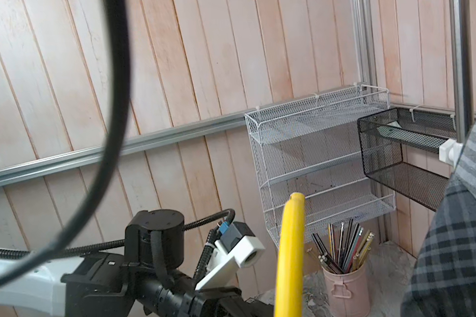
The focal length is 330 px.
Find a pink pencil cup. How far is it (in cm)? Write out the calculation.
Location: (349, 299)
Endpoints: (327, 297), (368, 291)
Apparent span = sqrt((368 - 327)**2 + (297 - 291)**2) = 41 px
Real span ~ 9.0 cm
Distance from the camera = focal length * real span / apparent span = 330 * 9.0 / 41 = 72.4 cm
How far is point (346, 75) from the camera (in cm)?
91.1
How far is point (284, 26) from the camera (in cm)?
83.4
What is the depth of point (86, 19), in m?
0.697
